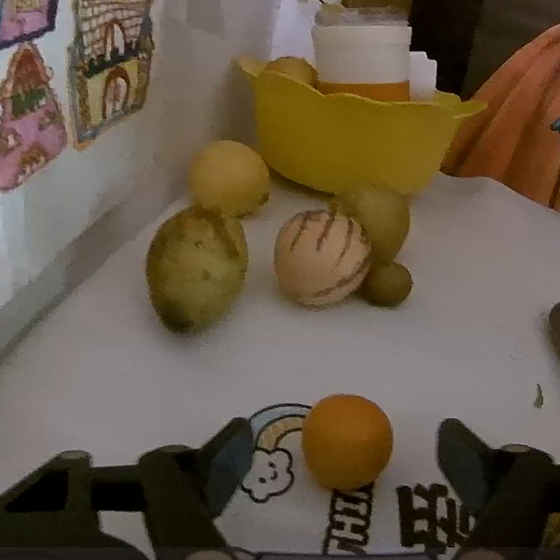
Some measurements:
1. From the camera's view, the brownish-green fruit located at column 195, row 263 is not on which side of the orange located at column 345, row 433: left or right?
right
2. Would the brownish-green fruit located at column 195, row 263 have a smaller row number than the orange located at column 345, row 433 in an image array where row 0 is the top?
yes
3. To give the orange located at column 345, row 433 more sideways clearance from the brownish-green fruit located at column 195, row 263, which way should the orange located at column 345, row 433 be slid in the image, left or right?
right
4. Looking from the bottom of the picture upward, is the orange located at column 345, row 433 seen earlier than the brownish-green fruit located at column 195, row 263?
yes
